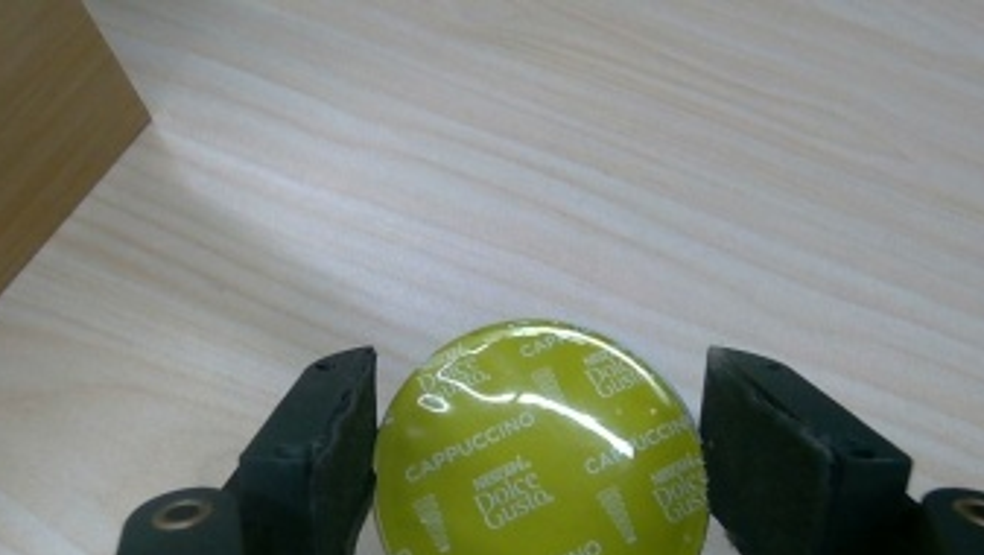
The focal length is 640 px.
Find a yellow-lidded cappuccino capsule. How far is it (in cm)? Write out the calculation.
Location: (541, 489)
Edges: (376, 498), (706, 482)
Span in pixels = sqrt((706 - 376)**2 + (498 - 482)**2) = 330 px
True span ~ 4.5 cm
Distance from the camera = focal length * true span / span in pixels = 640 * 4.5 / 330 = 8.7 cm
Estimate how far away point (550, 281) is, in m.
0.171
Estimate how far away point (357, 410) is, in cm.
8.5
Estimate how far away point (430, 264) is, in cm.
17.2
